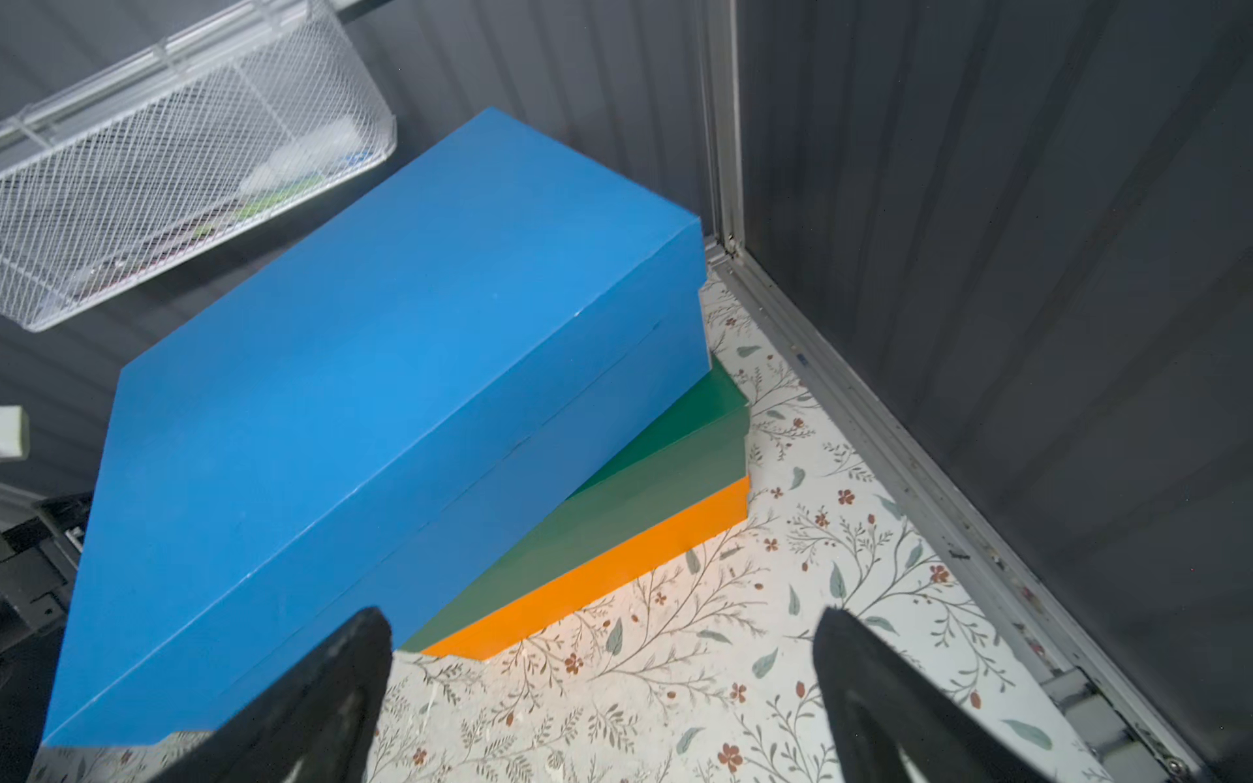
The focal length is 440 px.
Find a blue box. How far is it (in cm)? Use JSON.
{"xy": [363, 422], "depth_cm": 20.9}
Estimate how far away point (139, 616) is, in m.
0.186
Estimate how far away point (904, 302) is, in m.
0.436
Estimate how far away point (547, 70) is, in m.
0.539
